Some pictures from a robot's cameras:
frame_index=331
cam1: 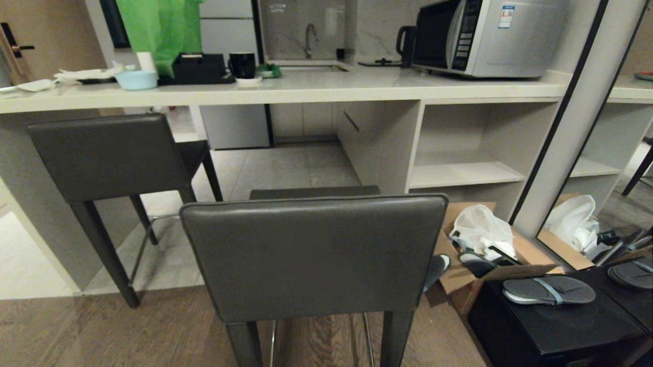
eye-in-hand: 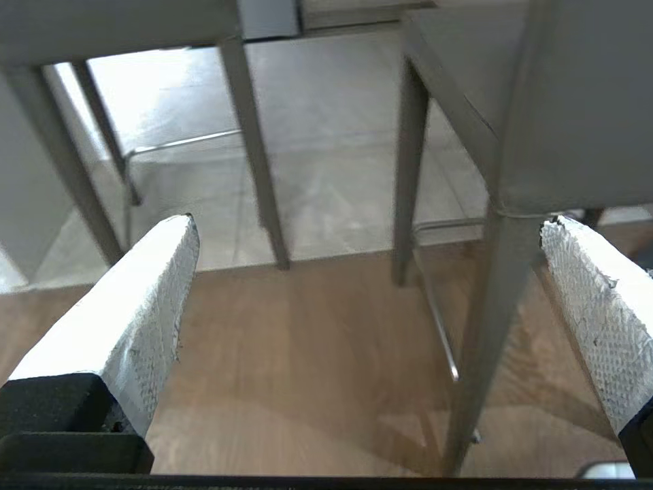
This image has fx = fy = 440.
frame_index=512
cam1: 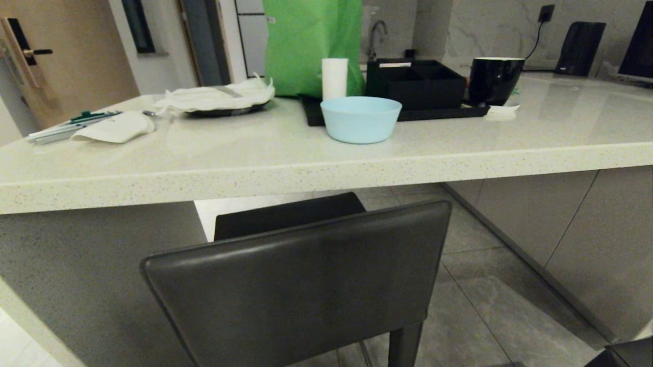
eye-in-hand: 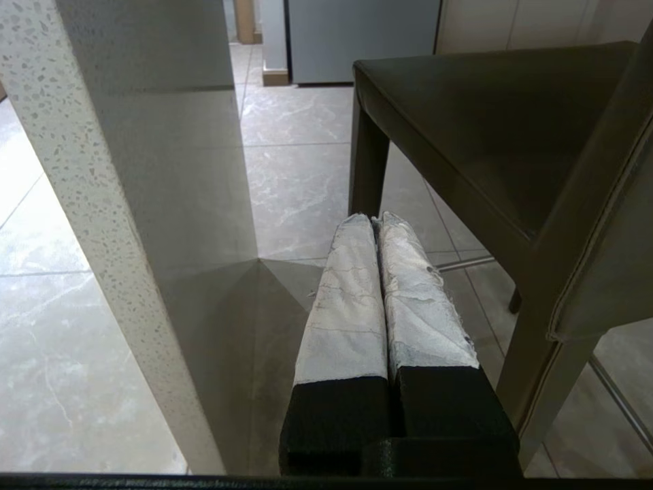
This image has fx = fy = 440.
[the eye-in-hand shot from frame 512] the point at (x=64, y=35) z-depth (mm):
214
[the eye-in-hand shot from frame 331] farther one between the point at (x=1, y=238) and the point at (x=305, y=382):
point at (x=1, y=238)
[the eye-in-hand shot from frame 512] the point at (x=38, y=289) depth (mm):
1016
